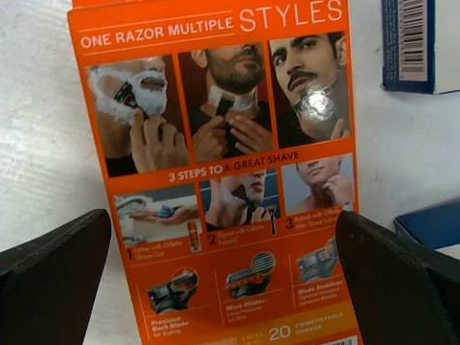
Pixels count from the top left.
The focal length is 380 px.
### Does the ray from the fingers go within 3.1 centimetres of the orange box at x=216, y=176? Return a boolean.
True

